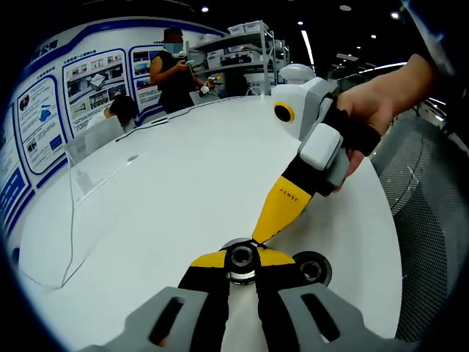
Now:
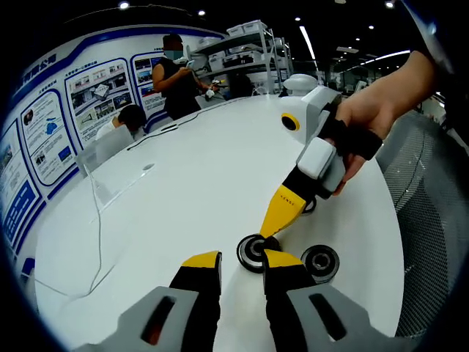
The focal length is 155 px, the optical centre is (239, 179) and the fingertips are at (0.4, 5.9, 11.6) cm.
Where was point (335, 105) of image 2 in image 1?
[335, 97]
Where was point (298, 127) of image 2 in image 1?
[293, 119]
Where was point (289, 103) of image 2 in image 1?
[285, 91]
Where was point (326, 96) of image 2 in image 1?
[326, 87]
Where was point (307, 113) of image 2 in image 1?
[306, 101]
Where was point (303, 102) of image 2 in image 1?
[301, 89]
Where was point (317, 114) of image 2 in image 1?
[318, 102]
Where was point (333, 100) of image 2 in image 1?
[333, 91]
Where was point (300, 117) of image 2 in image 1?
[297, 107]
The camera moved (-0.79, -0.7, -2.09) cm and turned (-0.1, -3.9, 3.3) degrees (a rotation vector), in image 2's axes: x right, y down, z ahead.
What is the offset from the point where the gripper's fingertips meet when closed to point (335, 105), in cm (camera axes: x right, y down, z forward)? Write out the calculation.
In image 1: (335, 97)
Lens distortion: too large to triangulate
Depth ≈ 13.2 cm
Right of the camera ≈ 10.5 cm
Down from the camera ≈ -8.1 cm
From the fingertips = (right, down, depth) − fingertips = (10.5, -8.1, 13.2) − (0.4, 5.9, 11.6) = (10.1, -14.0, 1.6) cm
Between the fingers? no
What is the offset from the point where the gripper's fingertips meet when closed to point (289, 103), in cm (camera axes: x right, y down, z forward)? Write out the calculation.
In image 1: (285, 91)
Lens distortion: too large to triangulate
Depth ≈ 16.0 cm
Right of the camera ≈ 5.8 cm
Down from the camera ≈ -8.9 cm
From the fingertips = (right, down, depth) − fingertips = (5.8, -8.9, 16.0) − (0.4, 5.9, 11.6) = (5.4, -14.8, 4.4) cm
Between the fingers? no
